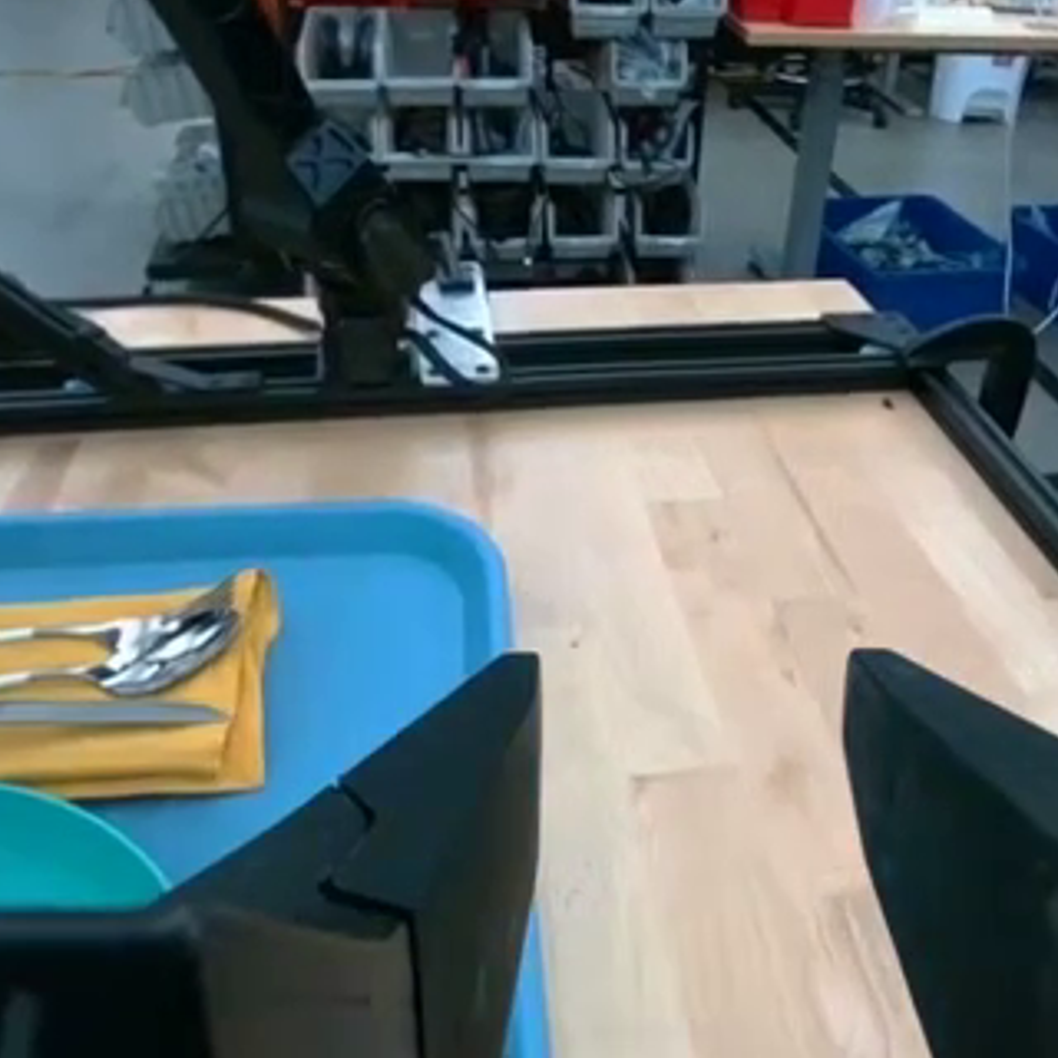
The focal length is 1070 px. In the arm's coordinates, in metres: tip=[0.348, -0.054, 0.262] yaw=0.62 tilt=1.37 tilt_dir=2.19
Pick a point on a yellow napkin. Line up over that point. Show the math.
Yellow napkin: pixel (87, 762)
Where the gripper would land: below the picture
Offset right in the picture: about -0.196 m
Offset up in the picture: about 0.206 m
Picture right, in the arm's axes = (cos(yaw), sin(yaw)) = (cos(0.62), sin(0.62)) = (0.814, 0.581)
Picture up, in the arm's axes = (-sin(yaw), cos(yaw)) = (-0.581, 0.814)
Move = offset right * picture right + offset up * picture up = -0.196 * (0.814, 0.581) + 0.206 * (-0.581, 0.814) = (-0.279, 0.054) m
Goal = tip + move = (0.348, -0.054) + (-0.279, 0.054) = (0.069, 0.000) m
Distance to move = sqrt((-0.279)^2 + 0.054^2) = 0.284 m
Lined up before moving (within 0.02 m)? 0.284 >= 0.02, so no
